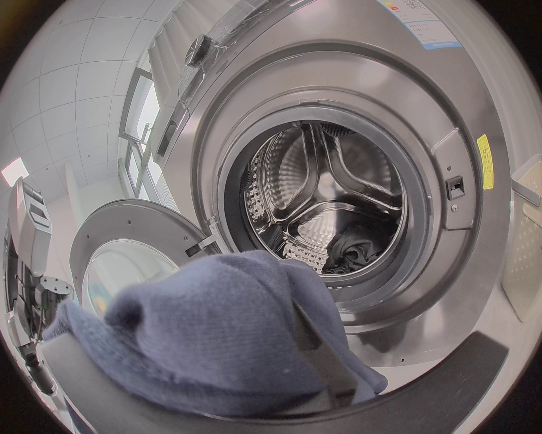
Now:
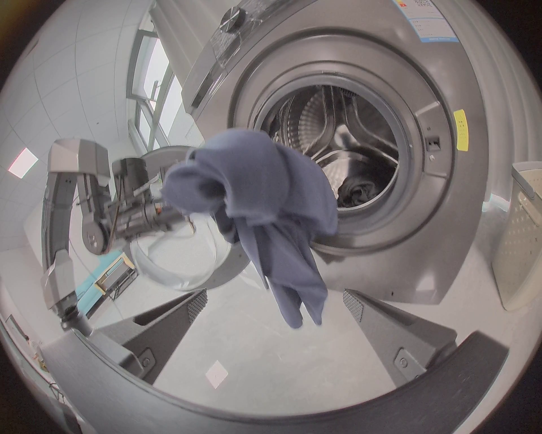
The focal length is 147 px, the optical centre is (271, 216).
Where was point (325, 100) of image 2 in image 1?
[305, 143]
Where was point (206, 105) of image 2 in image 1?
[171, 153]
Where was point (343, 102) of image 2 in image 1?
[325, 145]
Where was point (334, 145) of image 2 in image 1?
[319, 195]
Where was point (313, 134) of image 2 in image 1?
[295, 184]
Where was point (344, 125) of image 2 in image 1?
[328, 172]
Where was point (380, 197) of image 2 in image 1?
[383, 258]
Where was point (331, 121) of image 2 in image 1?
[313, 168]
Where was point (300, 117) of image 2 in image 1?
[281, 165]
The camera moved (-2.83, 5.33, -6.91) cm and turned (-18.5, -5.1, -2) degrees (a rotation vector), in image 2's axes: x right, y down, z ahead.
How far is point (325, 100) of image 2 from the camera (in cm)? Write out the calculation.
In image 1: (305, 143)
Lens distortion: too large to triangulate
Depth by eye: about 38.3 cm
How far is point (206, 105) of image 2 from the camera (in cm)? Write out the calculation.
In image 1: (171, 153)
Lens distortion: too large to triangulate
Depth by eye: about 29.9 cm
